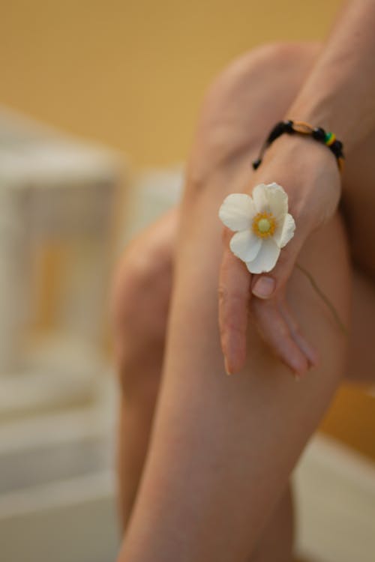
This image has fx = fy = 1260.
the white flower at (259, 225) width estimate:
6.1 cm
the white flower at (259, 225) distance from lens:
87.3 cm
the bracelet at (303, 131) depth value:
93.6 cm
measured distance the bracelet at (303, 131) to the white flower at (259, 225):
10.3 cm
